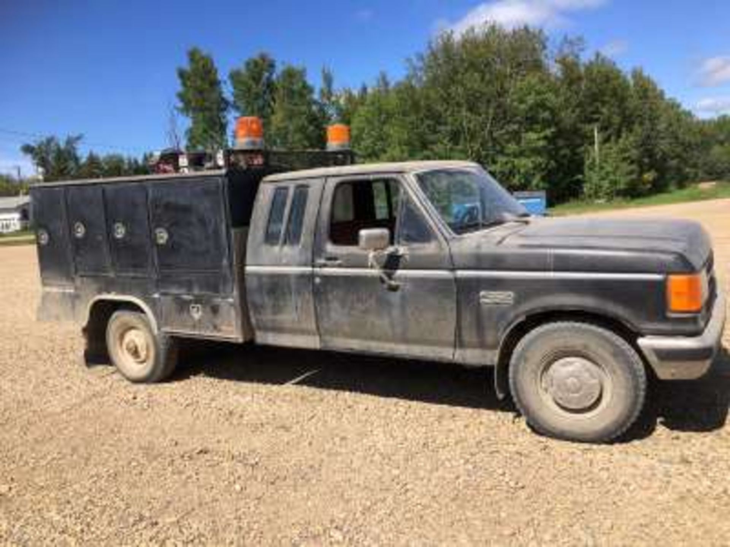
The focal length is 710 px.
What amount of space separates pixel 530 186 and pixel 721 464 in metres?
41.4

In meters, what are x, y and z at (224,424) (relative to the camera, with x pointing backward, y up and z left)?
(-5.77, -1.22, 1.14)

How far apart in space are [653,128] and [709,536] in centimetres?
5517

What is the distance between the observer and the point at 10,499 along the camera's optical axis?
465 cm

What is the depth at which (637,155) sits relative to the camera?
1987 inches

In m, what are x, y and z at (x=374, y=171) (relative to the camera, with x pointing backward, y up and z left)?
(-5.59, 0.80, -0.08)

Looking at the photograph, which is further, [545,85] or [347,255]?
[545,85]

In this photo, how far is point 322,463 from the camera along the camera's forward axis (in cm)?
482

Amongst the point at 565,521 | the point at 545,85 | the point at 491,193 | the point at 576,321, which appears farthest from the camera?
the point at 545,85

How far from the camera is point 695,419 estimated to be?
502 cm

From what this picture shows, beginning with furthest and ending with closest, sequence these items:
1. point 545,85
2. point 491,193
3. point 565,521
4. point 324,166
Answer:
point 545,85, point 324,166, point 491,193, point 565,521

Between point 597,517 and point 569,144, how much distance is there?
4733 cm

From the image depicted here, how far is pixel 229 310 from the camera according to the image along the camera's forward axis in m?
6.23

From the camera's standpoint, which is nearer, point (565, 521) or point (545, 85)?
point (565, 521)

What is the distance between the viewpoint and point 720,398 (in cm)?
537

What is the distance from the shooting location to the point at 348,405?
5996 mm

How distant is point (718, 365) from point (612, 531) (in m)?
3.07

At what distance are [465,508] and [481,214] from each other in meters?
2.41

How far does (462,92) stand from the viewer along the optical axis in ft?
141

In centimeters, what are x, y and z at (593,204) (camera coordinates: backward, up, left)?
(-4262, 413, -1367)

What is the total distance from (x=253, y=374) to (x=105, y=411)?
4.92 ft

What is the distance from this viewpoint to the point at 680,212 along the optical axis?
27859mm

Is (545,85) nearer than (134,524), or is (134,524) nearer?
(134,524)
